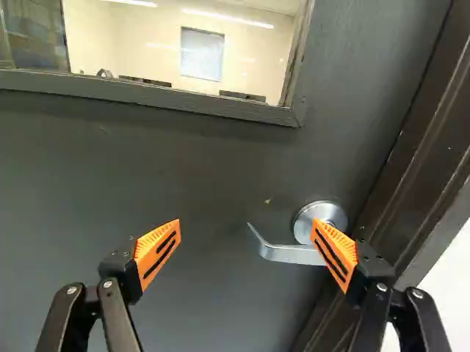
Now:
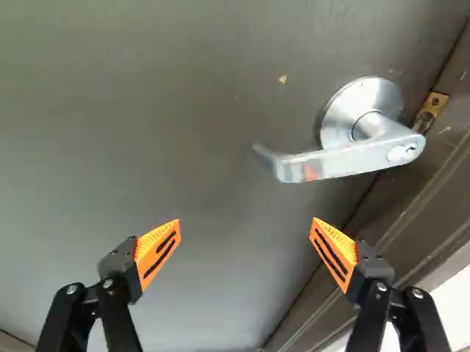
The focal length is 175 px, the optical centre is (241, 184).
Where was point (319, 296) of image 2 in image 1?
[303, 342]
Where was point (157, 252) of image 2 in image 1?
on the gripper
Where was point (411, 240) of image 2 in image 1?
hidden
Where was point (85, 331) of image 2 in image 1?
on the gripper
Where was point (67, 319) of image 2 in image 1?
on the gripper
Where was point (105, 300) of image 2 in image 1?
on the gripper
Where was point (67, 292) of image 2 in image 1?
on the gripper
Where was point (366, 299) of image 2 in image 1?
on the gripper
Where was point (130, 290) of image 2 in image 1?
on the gripper
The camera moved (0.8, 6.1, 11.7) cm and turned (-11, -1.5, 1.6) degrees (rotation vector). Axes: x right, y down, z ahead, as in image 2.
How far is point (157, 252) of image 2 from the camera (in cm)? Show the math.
Same point in image 1: it moves with the camera, so can't triangulate
Depth by eye: about 14.5 cm
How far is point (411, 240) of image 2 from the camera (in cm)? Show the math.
Same point in image 1: hidden, so can't triangulate
Depth by eye: about 19.1 cm
